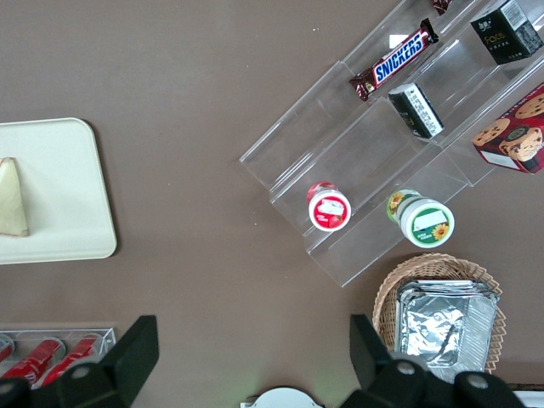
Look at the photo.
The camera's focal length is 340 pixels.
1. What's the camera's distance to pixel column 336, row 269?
589 millimetres
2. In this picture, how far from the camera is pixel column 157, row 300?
669 millimetres
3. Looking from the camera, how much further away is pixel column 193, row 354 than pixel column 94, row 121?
125 millimetres
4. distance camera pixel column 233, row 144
583 millimetres
